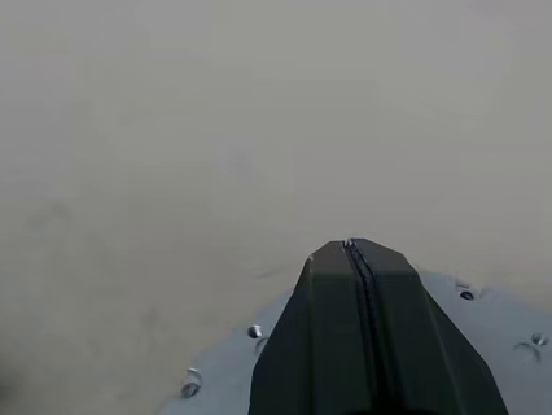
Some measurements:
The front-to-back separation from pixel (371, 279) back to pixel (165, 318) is 0.071m.
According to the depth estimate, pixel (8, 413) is 0.133m from the camera.
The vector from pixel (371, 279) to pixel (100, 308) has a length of 0.102m.
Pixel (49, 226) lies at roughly 0.176m from the camera.
